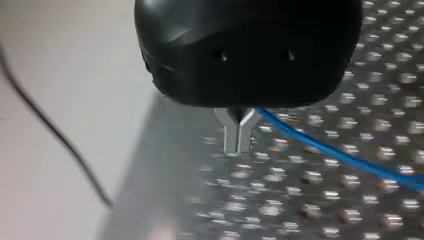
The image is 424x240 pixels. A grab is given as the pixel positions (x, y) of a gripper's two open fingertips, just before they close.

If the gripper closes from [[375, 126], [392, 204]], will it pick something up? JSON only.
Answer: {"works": false, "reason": "misses"}

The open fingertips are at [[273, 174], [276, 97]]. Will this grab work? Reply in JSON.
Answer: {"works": true}

